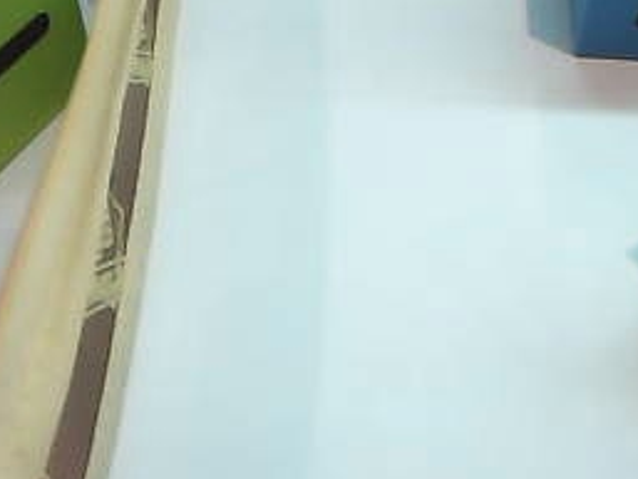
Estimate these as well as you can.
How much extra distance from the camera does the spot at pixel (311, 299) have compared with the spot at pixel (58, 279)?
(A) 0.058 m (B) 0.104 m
A

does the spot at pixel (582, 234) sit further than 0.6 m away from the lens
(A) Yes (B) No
B

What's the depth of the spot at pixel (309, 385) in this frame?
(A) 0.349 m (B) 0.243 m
B

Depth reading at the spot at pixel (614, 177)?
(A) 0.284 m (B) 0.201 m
A

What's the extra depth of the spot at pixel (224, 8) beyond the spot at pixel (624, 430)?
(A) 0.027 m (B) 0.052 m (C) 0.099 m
C

